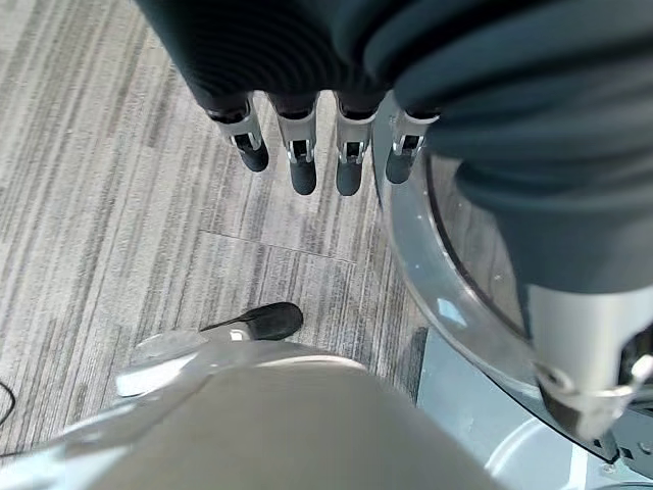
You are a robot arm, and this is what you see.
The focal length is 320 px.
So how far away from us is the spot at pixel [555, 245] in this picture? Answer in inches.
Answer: 2.5
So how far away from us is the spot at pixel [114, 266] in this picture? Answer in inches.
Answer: 21.0
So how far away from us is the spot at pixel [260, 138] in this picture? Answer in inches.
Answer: 5.6
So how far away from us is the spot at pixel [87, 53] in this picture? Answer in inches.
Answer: 21.3
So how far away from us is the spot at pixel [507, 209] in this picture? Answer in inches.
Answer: 2.6
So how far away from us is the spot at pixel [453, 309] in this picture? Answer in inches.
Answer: 10.2
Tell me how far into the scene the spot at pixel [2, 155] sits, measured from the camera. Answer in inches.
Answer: 20.1
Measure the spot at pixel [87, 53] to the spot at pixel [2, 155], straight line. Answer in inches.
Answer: 8.6
